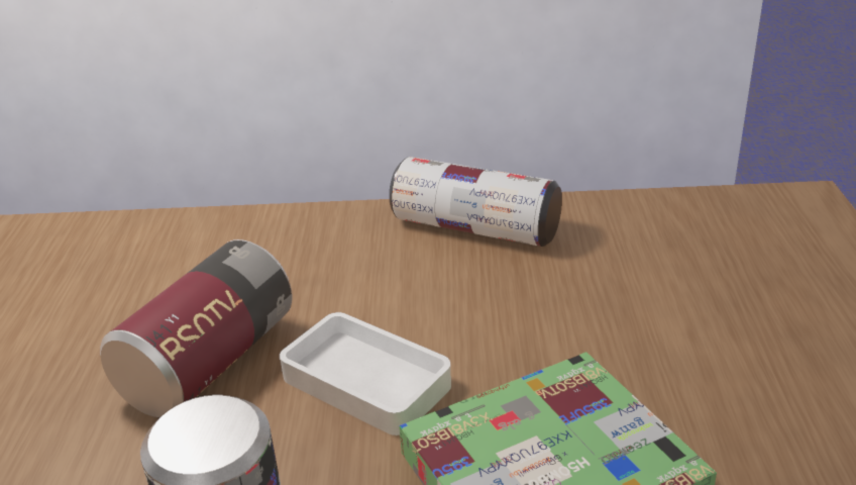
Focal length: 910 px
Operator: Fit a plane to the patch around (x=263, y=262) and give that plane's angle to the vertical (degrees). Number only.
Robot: 53
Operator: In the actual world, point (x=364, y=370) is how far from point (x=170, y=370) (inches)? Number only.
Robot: 5.0
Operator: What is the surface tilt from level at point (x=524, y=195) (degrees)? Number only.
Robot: 34
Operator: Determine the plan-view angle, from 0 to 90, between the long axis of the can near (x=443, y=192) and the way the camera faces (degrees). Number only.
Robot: 65
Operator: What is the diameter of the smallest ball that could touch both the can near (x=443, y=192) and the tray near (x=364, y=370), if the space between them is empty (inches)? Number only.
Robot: 5.4
